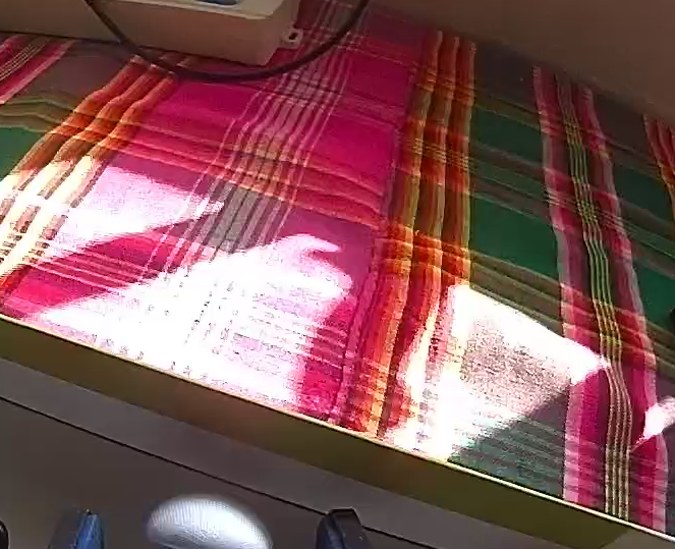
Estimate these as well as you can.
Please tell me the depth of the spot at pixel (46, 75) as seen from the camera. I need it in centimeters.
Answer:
25 centimeters.
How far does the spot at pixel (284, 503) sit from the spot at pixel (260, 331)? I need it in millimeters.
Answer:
52 millimeters.
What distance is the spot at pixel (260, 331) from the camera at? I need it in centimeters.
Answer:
17 centimeters.
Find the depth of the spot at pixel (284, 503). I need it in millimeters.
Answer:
135 millimeters.
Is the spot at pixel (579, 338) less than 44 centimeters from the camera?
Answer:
Yes.
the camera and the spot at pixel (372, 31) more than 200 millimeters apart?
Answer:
Yes.
